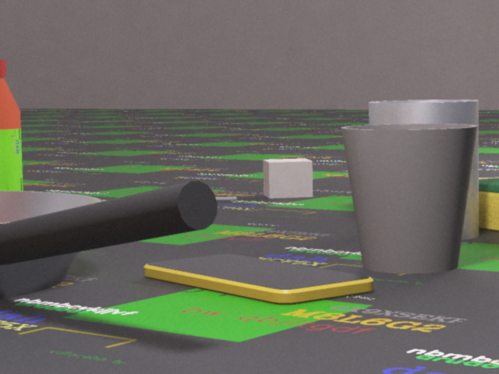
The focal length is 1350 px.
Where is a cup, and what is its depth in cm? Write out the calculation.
Pixel: (409, 193)
Edge pixels: (352, 198), (467, 198)
Span in the image = 467 − 352 = 115 px
Real span ≈ 6.9 cm
Depth = focal length × real span / span in the image = 1350 × 6.9 / 115 = 81.0 cm
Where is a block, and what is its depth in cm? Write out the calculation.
Pixel: (288, 178)
Edge pixels: (264, 179), (312, 177)
Span in the image = √((312 − 264)² + (179 − 177)²) = 48 px
Real span ≈ 4.7 cm
Depth = focal length × real span / span in the image = 1350 × 4.7 / 48 = 132.2 cm
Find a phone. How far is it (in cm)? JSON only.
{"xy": [260, 279], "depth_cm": 74.9}
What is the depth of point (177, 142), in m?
2.39
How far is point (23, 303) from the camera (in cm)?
73.4
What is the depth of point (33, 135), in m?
2.78
